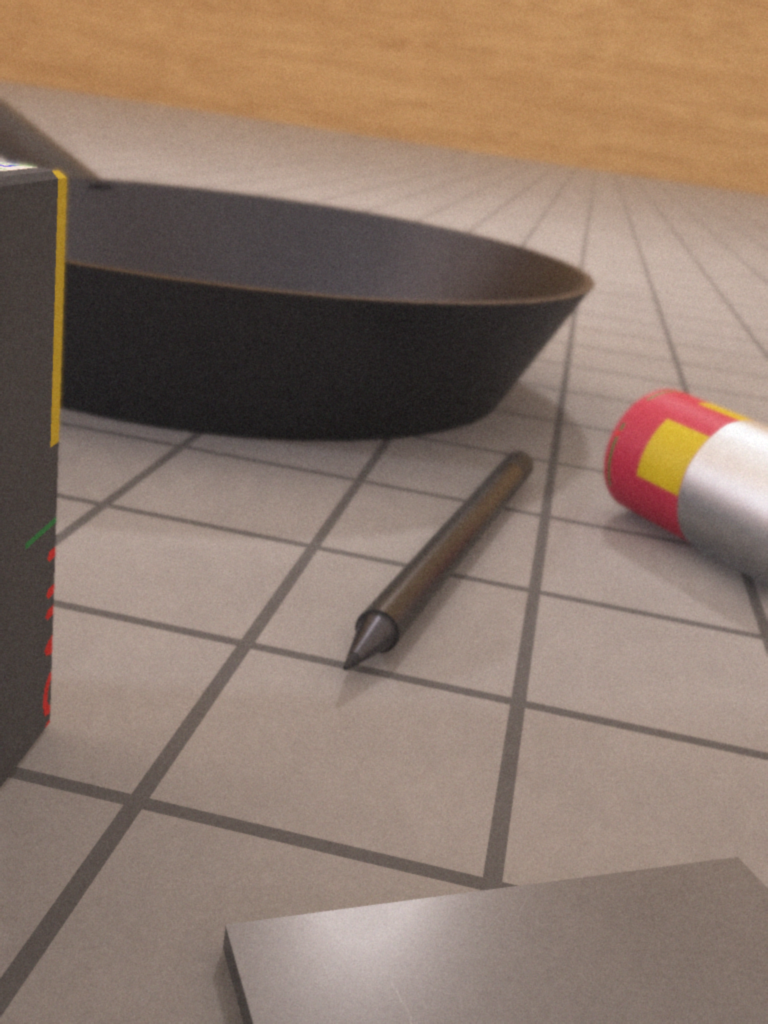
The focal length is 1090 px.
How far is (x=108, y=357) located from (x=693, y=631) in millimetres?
160

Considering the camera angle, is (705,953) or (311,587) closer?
(705,953)

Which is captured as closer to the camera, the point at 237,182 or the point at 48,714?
the point at 48,714

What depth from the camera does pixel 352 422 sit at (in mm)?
302

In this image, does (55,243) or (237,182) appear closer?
(55,243)

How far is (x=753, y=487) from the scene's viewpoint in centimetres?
23.6

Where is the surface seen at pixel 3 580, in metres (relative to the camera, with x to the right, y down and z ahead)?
(-0.046, 0.008, 0.132)

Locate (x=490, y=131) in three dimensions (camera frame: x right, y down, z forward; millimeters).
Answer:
(280, -999, 2850)

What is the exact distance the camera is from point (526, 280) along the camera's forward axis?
0.41 meters

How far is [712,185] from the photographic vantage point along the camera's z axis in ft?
9.16

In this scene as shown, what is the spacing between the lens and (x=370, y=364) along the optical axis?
11.27 inches

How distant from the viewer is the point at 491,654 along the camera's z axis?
19.8 centimetres

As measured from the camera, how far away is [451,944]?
123 mm

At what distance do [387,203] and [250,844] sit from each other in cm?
97.3

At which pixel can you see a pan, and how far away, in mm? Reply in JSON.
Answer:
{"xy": [284, 337], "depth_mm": 272}

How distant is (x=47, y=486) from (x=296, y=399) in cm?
15.2

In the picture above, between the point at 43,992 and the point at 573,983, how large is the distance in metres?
0.06

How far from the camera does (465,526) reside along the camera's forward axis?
0.773ft
